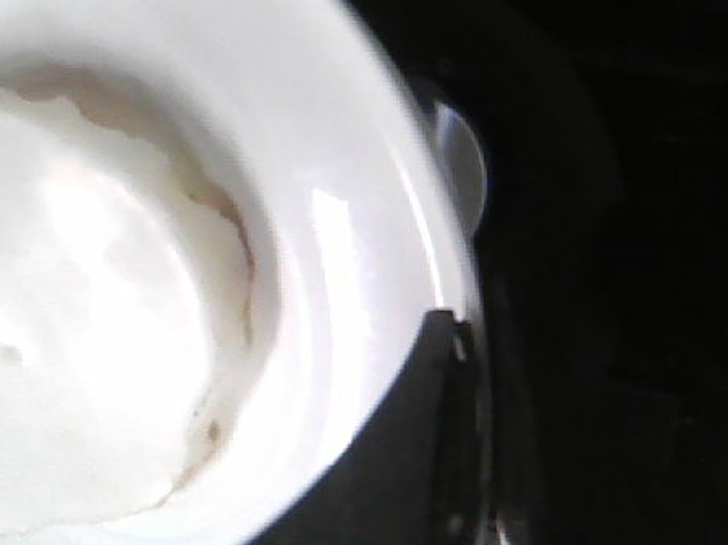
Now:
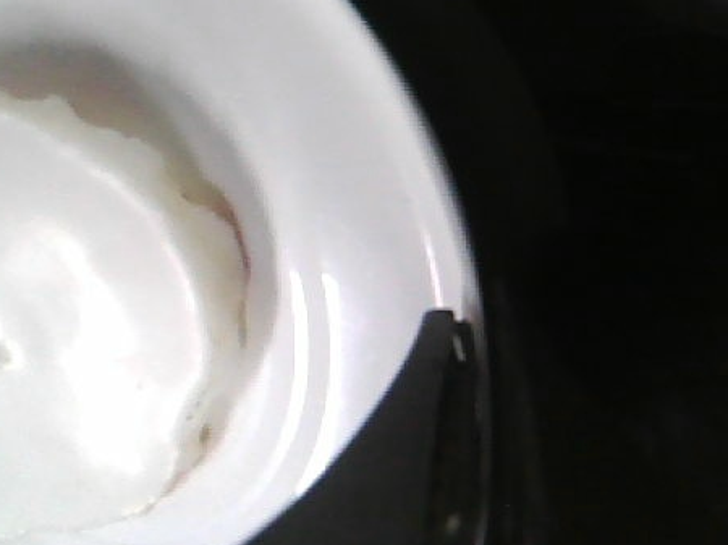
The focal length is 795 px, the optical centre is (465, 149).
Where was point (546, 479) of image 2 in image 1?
on the gripper
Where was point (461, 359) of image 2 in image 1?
on the gripper
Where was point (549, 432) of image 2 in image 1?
on the gripper
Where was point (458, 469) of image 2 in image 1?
on the gripper
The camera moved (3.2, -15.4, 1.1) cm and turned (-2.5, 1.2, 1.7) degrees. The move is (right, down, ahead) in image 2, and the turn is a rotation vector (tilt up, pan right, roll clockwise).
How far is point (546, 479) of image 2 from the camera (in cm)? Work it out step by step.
Match in image 1: it moves with the camera, so can't triangulate
Depth ≈ 7.2 cm
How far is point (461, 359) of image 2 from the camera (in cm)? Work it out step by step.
Match in image 1: it moves with the camera, so can't triangulate
Depth ≈ 9.6 cm
